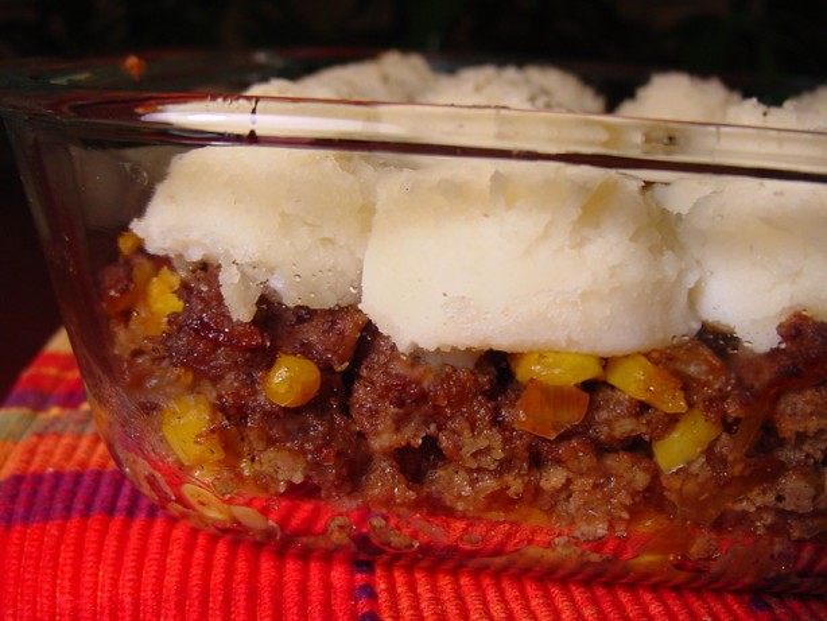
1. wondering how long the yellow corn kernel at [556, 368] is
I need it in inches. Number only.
0.4
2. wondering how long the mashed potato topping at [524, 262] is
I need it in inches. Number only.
1.5
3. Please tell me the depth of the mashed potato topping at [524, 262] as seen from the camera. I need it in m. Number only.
0.160
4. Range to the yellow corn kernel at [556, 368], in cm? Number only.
16.3
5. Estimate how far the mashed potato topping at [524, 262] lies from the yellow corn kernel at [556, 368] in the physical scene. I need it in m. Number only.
0.014
